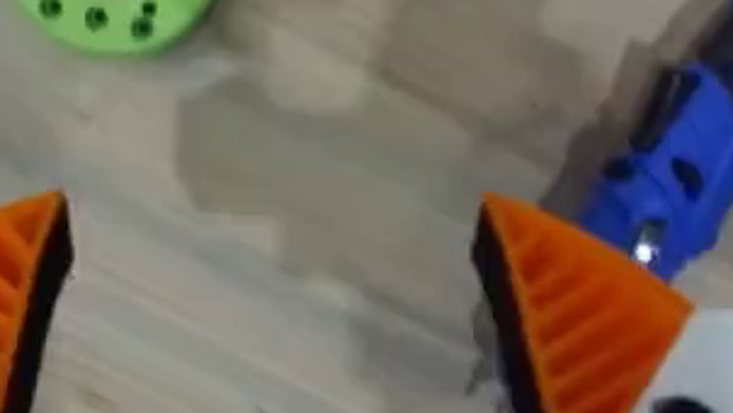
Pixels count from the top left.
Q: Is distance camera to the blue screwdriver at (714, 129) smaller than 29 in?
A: Yes
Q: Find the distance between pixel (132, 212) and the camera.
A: 38.9 cm
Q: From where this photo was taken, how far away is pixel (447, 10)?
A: 37.1 cm
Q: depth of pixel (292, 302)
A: 40.6 cm
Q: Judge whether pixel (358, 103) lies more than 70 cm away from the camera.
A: No
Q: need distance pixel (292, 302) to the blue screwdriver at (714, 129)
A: 18.7 cm
